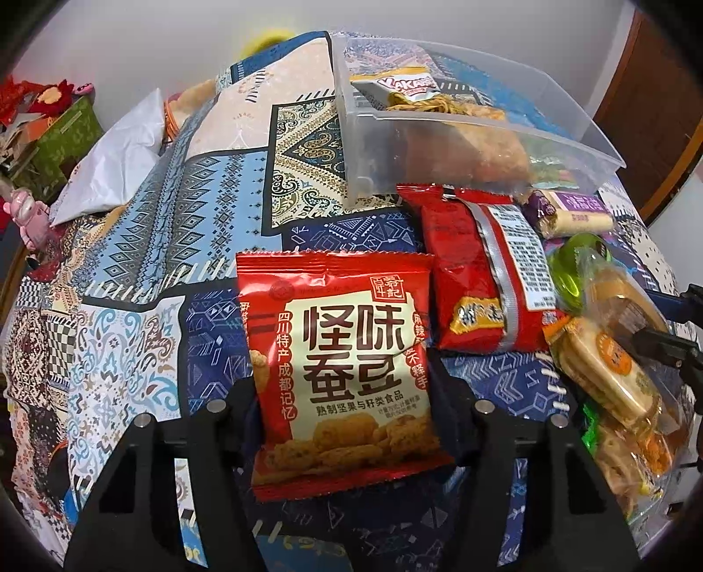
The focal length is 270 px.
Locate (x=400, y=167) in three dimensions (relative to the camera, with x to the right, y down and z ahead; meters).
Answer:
(0.031, -0.073, 0.157)

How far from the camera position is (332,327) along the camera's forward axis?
9.8 centimetres

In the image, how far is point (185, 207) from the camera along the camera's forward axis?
18.2 cm

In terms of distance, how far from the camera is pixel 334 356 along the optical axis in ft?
0.31

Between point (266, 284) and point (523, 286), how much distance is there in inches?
4.78

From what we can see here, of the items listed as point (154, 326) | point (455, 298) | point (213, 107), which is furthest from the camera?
point (213, 107)

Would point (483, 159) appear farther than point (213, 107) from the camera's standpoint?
No

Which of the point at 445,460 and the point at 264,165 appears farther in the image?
the point at 264,165

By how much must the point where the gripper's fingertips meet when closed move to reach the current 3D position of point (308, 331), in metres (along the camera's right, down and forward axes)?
(-0.016, -0.018, -0.034)

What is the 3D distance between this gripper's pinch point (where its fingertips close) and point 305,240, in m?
0.08

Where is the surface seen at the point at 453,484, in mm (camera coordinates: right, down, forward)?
(44, 87, 87)

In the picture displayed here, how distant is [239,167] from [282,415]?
0.661ft

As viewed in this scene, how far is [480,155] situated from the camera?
147 millimetres

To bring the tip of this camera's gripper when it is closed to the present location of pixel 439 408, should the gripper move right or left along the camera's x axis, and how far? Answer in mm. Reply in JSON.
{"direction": "right", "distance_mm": 31}

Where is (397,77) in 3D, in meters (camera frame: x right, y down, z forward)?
(0.033, -0.149, 0.151)

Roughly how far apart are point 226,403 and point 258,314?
0.04 metres

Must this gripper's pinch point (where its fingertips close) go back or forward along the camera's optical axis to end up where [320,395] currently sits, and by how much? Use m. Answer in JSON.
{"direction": "back", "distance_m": 0.042}

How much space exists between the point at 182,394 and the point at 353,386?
98 millimetres

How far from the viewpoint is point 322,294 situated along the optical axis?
103 millimetres

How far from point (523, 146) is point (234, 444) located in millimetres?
213

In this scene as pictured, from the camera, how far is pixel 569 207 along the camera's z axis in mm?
156

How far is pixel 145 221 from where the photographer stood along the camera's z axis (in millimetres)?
196

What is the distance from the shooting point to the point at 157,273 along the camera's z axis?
6.60 inches

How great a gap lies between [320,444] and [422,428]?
0.04 metres

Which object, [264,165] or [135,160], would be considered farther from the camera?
[135,160]

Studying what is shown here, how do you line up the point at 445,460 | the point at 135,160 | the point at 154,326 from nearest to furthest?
the point at 445,460
the point at 154,326
the point at 135,160

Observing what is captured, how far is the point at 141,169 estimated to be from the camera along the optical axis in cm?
43.3
